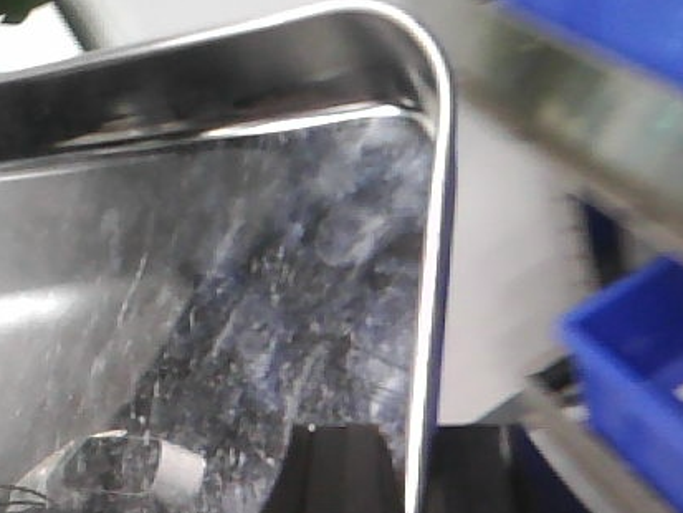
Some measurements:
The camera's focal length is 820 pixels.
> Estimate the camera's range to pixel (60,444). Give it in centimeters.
20 centimeters
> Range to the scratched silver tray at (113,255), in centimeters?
22 centimeters
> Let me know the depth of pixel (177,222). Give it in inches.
9 inches
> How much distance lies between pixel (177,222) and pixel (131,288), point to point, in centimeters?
2 centimeters
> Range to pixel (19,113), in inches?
11 inches
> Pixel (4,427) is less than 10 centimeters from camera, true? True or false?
false
